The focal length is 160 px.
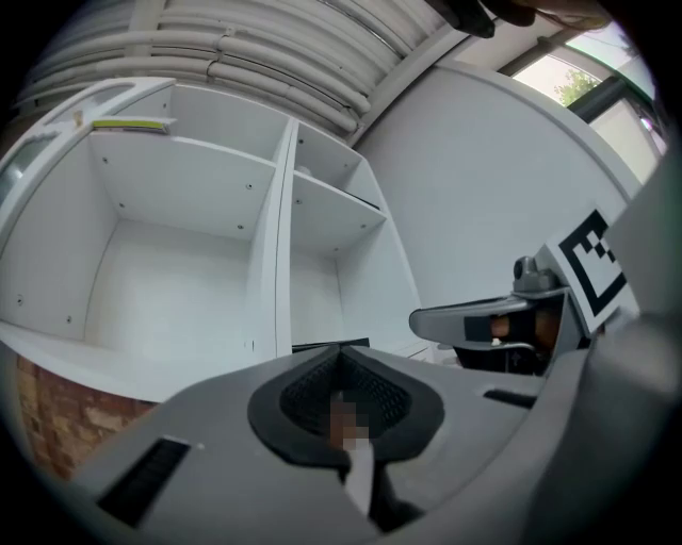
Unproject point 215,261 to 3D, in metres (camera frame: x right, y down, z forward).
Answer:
(-0.300, -0.023, 0.328)

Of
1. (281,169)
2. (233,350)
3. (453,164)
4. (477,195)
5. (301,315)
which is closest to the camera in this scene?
(281,169)

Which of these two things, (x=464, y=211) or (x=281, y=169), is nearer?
(x=281, y=169)

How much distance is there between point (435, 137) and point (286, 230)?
962mm

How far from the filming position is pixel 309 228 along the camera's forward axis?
39.2 centimetres

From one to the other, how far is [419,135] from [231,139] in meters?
0.936

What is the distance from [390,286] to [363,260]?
11.8 centimetres

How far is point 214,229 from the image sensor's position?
328 mm

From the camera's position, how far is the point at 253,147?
408mm

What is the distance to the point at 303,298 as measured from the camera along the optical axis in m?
0.432

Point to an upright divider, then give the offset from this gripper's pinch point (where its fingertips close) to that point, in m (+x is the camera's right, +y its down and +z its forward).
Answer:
(285, 235), offset (-0.078, -0.098, 0.082)

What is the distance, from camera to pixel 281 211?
203 millimetres

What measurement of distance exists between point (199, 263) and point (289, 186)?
0.927ft

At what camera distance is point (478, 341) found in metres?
0.088

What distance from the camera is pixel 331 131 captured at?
90.7cm

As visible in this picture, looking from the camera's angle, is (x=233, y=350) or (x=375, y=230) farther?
(x=375, y=230)

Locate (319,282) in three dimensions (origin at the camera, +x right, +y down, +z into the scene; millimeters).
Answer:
(-66, 35, 482)

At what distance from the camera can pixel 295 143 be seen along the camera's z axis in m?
0.298
